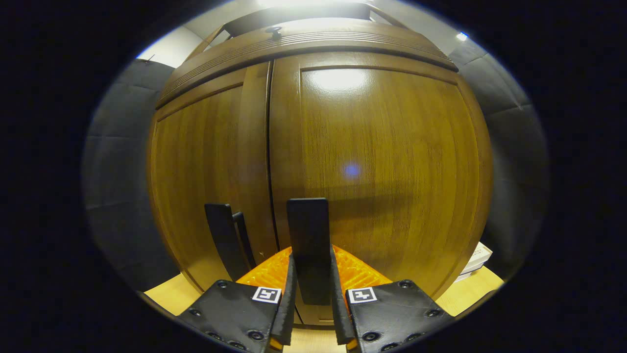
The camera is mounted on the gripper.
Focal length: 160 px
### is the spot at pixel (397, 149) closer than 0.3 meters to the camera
yes

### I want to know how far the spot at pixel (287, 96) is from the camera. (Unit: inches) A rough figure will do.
5 inches

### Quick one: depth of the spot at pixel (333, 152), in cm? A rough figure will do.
13 centimeters

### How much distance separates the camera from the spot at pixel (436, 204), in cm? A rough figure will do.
13 centimeters

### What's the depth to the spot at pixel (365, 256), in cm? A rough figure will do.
14 centimeters

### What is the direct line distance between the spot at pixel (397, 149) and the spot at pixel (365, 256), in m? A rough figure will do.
0.12 meters

